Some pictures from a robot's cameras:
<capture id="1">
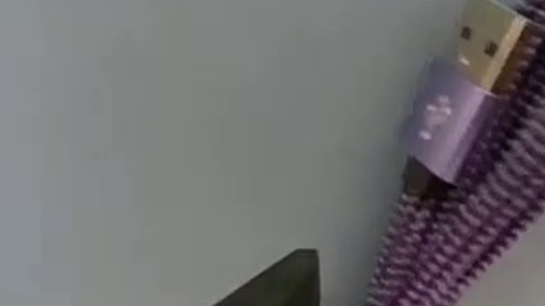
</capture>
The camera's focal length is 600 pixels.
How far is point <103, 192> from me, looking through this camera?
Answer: 146 millimeters
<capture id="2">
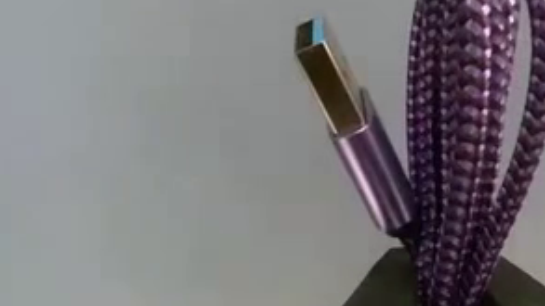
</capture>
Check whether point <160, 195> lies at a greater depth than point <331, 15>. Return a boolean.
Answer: true
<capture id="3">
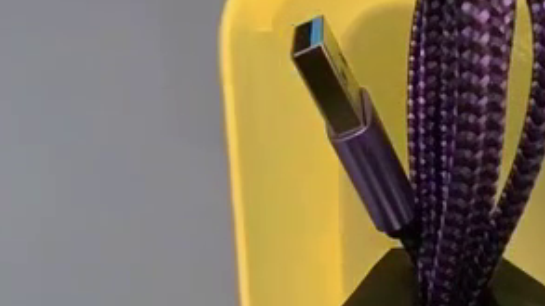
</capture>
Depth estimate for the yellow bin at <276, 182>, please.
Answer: 146 millimeters
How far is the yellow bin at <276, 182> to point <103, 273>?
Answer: 107 millimeters
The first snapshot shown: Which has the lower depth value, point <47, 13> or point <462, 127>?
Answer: point <462, 127>
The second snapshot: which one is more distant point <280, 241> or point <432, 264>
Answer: point <280, 241>
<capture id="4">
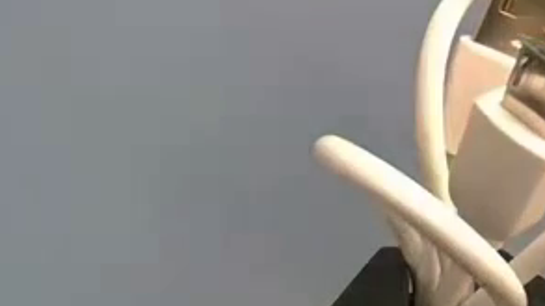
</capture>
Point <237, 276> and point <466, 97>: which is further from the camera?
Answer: point <237, 276>
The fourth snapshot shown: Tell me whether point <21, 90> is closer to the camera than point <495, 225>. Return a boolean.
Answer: false
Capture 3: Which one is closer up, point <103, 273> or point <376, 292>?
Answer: point <376, 292>
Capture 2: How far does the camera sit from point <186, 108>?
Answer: 149 millimeters
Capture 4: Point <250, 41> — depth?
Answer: 171 millimeters
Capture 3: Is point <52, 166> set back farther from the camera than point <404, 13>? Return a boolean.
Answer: true
